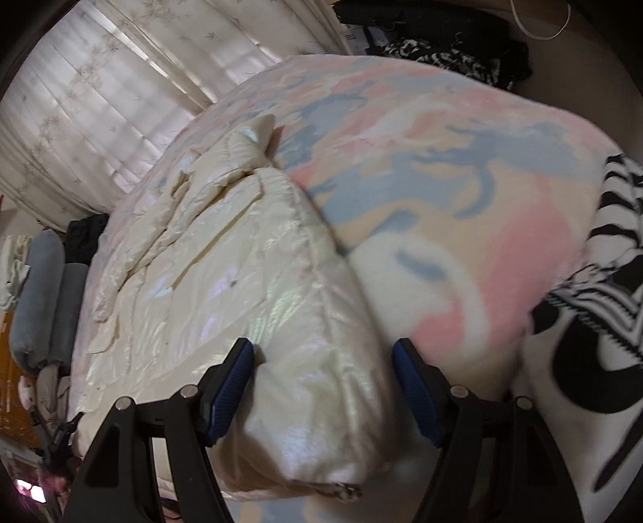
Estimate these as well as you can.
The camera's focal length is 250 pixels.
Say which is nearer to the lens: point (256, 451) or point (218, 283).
Point (256, 451).
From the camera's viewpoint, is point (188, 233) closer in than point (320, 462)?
No.
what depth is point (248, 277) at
158 millimetres.
